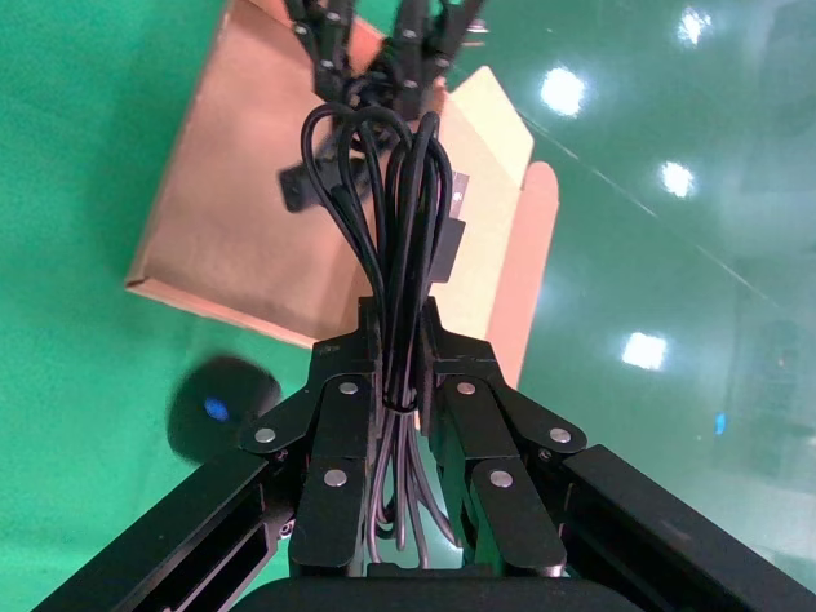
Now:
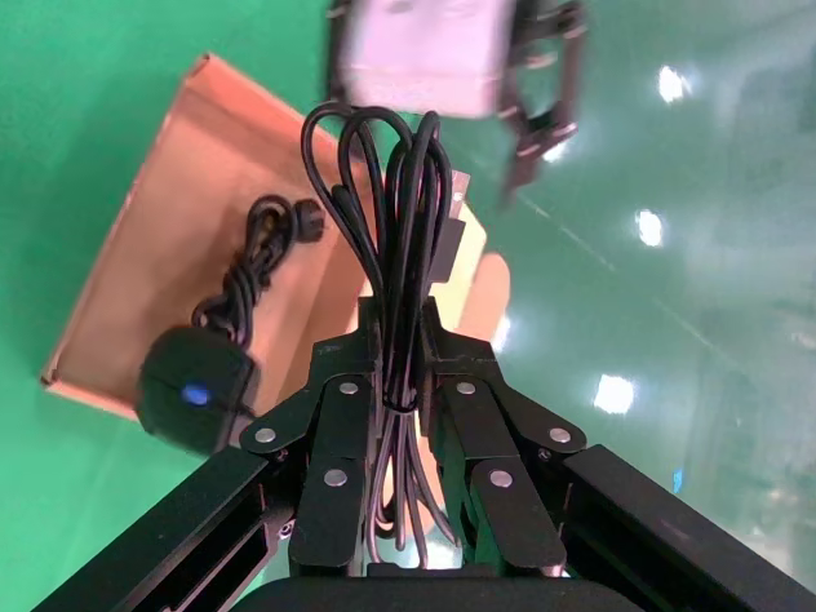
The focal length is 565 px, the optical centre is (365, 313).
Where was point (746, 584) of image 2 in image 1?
on the gripper
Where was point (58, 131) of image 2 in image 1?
[114, 40]
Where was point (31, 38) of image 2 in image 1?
out of view
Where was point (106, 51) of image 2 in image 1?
out of view
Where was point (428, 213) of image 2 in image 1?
on the gripper
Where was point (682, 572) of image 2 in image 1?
on the gripper
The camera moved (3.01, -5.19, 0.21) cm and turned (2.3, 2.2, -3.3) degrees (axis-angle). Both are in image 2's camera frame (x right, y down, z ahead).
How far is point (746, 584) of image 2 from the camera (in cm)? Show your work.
In image 1: it moves with the camera, so can't triangulate
Depth by eye ≈ 7.1 cm
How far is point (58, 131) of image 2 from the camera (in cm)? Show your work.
In image 1: (114, 40)
Lens distortion: small
Corrected for the turn = (114, 40) rotated by (-2.3, -2.2, 3.3) degrees = (108, 49)
Shift in y = 49 - 131 = -82 px
Pixels from centre = 49 - 313 = -264 px
Depth = (focal length × move down - pixels from centre × move ahead) / shift = (565 × (-5.19) - (-264) × 0.21) / (-82) = (-2932.35 - (-55.44)) / (-82) = -2876.91 / (-82) = 35.1 cm
